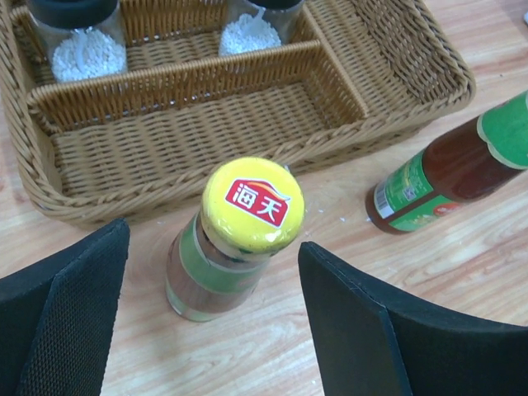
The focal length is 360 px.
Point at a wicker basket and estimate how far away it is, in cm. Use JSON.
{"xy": [124, 136], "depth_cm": 31.5}
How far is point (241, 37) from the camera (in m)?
0.32
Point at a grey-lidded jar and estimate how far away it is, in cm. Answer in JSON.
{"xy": [78, 25], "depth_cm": 24.2}
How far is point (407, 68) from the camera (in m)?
0.38
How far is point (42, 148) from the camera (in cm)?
25.7
